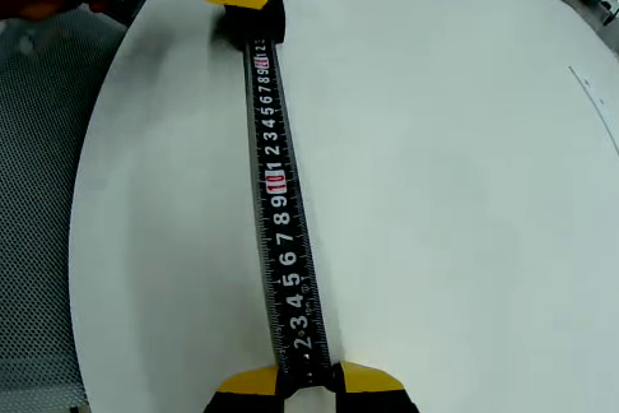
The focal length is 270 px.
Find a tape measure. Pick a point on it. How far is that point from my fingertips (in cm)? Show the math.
Where the fingertips would meet: pixel (318, 362), depth ≈ 12.5 cm
Tape measure: pixel (287, 261), depth ≈ 12.2 cm
Forward = object depth - fingertip depth = 12.2 - 12.5 = -0.3 cm
Right of the fingertips ≈ -1.5 cm
Down from the fingertips ≈ -5.2 cm
Distance = √(forward² + right² + down²) = √((-0.3)² + (-1.5)² + (-5.2)²) = 5.4 cm
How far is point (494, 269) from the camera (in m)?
0.129
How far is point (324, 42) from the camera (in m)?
0.170
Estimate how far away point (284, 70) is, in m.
0.164
